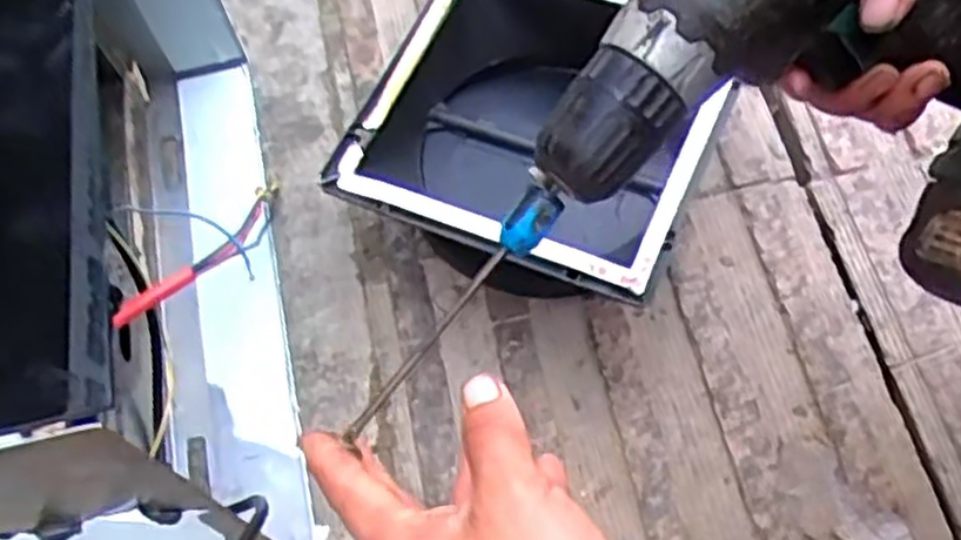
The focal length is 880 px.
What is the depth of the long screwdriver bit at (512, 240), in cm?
33.2
